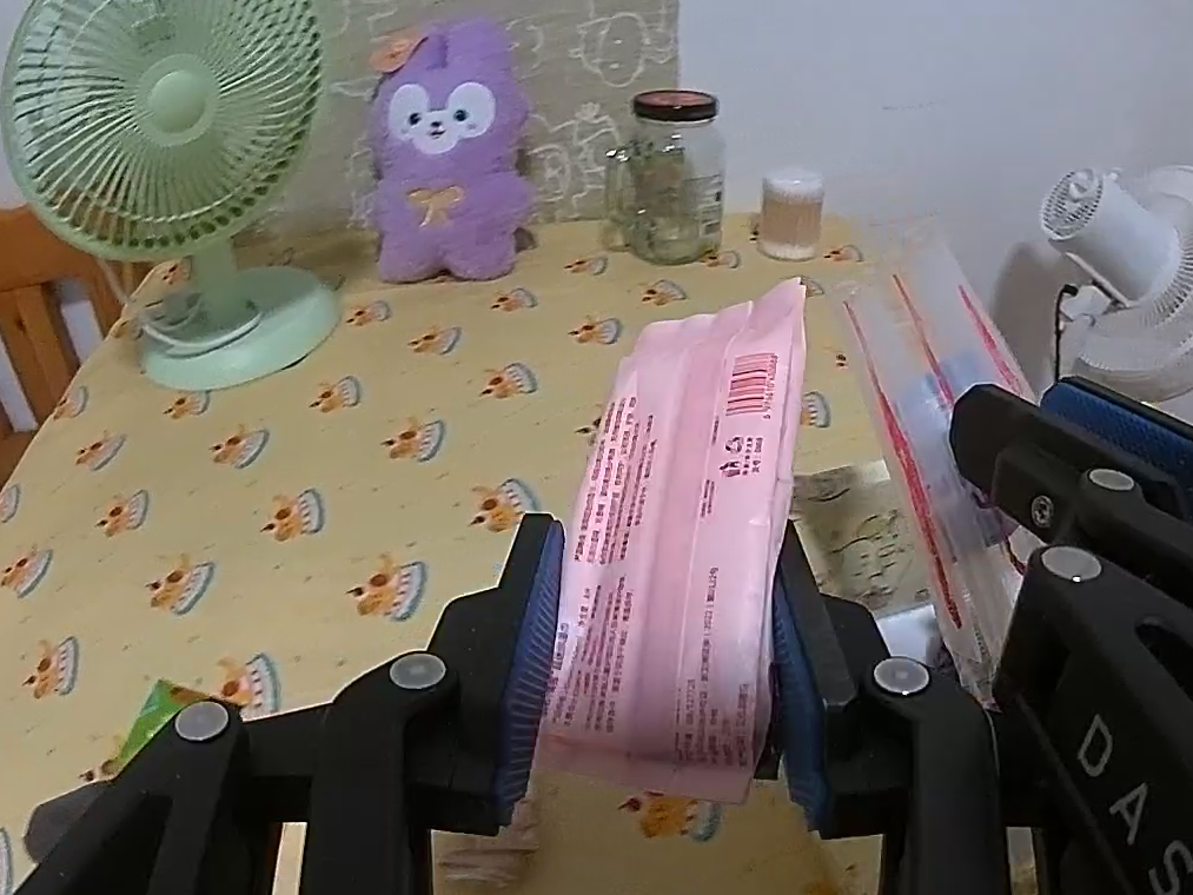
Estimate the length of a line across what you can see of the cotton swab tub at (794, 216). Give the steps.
Real span: about 8.0 cm
Edges: (785, 261), (793, 173)
Span in the image = sqrt((793 - 785)^2 + (261 - 173)^2) = 88 px
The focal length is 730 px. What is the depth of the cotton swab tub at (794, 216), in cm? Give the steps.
Distance = focal length * real span / span in the image = 730 * 8.0 / 88 = 66.4 cm
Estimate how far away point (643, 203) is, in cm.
60.0
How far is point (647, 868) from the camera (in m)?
0.204
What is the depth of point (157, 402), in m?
0.430
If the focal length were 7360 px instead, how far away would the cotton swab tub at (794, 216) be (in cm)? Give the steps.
Distance = focal length * real span / span in the image = 7360 * 8.0 / 88 = 669.1 cm
